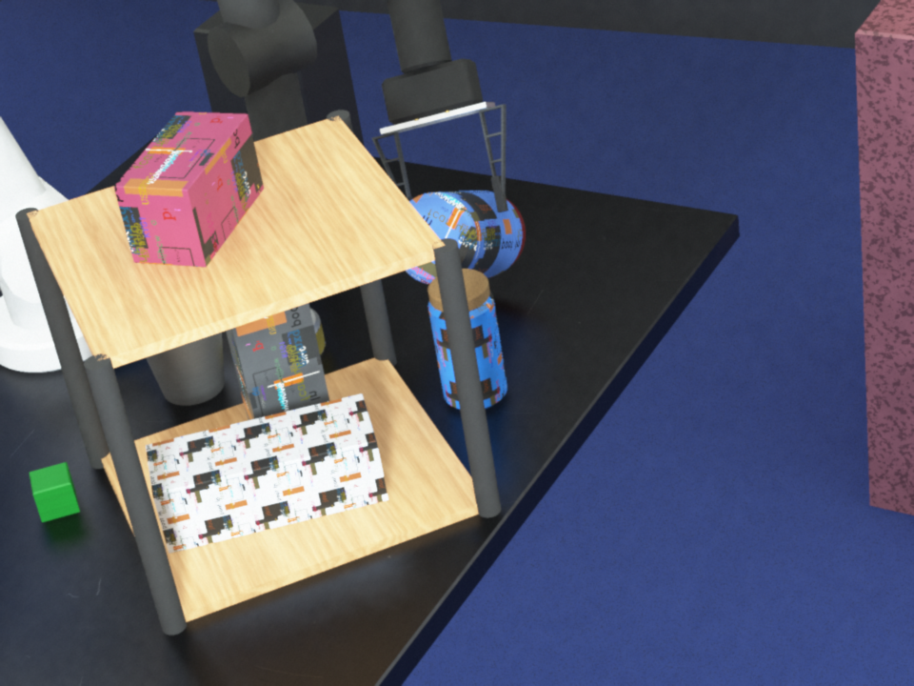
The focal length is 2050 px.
real distance the jar at column 473, row 231 to the cube at column 54, row 492:
0.5 m.
distance from the box at column 189, row 189 to the surface at column 874, row 338:
1.6 m.
the cube at column 54, row 492 camera range:
1.9 m.
est. distance the surface at column 792, row 563 to the surface at column 18, row 346:
1.4 m.
distance camera to the surface at column 874, row 338:
3.0 m.
the jar at column 473, row 231 depth estimate:
1.9 m.
